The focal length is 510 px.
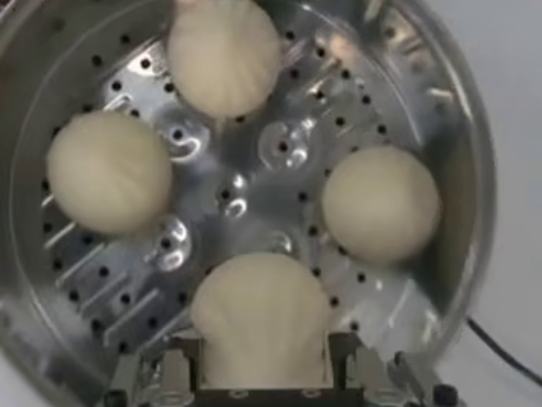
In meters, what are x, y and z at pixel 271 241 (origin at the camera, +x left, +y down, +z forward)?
(0.000, 0.025, 0.330)

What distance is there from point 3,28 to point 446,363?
0.44m

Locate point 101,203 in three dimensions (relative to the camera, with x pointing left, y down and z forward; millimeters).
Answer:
(99, 0, 287)

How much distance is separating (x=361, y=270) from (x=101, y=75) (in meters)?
0.21

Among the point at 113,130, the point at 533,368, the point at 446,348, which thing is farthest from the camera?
the point at 533,368

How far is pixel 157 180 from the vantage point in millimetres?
298

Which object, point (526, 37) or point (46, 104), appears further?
point (526, 37)

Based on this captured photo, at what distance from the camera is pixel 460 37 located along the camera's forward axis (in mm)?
510

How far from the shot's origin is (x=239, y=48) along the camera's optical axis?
30.1cm

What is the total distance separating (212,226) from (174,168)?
1.79 inches

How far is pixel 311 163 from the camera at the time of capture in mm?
337

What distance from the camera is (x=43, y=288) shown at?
30.7 cm

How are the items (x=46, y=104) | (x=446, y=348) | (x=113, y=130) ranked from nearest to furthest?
1. (x=446, y=348)
2. (x=113, y=130)
3. (x=46, y=104)

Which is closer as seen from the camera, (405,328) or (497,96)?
(405,328)

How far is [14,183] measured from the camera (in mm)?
313

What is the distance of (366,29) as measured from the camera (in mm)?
327

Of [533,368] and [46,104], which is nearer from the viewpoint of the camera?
[46,104]

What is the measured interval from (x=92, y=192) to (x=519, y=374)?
0.42 metres

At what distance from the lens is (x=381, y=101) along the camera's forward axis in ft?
1.11

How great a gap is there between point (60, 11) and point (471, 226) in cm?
25.9

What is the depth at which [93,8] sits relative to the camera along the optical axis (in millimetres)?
313

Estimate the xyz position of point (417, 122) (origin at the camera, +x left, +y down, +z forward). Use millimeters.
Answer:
(-93, -51, 330)

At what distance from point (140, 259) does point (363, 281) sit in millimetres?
146
